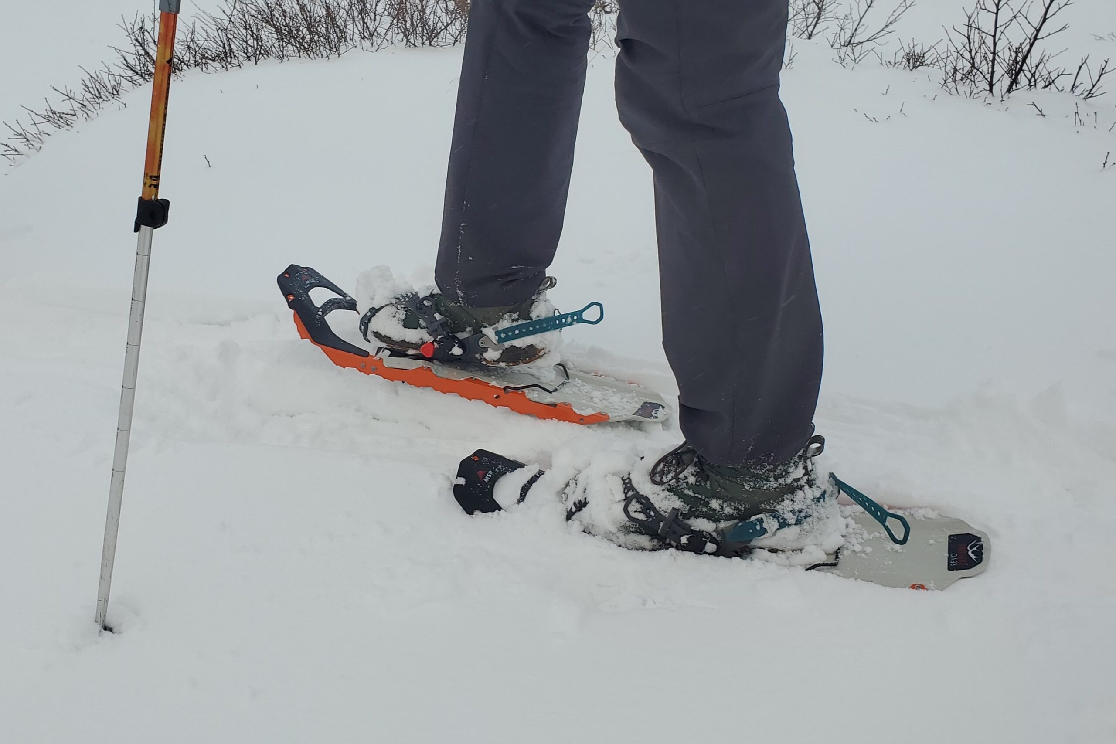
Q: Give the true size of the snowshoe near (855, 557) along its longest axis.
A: 64.3 cm
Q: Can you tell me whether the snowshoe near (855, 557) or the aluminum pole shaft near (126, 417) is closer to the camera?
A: The aluminum pole shaft
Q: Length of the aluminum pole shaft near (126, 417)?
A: 39.3 cm
